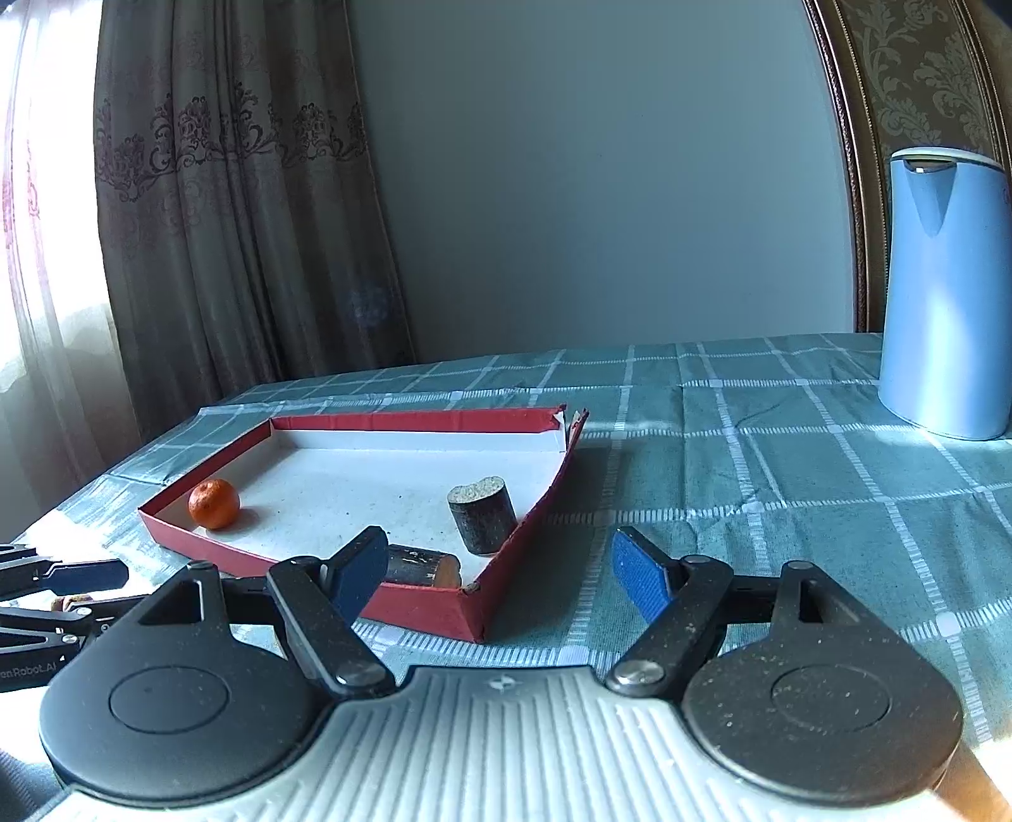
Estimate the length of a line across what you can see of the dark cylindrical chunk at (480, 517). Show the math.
True span ≈ 3.2 cm
Endpoints: (457, 525), (512, 508)
Apparent span = √((512 - 457)² + (525 - 508)²) = 58 px
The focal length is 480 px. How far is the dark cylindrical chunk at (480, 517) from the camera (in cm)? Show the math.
Depth = focal length × true span / apparent span = 480 × 3.2 / 58 = 26.5 cm
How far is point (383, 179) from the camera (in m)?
1.258
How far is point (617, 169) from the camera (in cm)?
94.1
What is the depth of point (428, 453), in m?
0.390
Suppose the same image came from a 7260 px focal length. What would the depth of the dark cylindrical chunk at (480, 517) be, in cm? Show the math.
Depth = focal length × true span / apparent span = 7260 × 3.2 / 58 = 400.6 cm
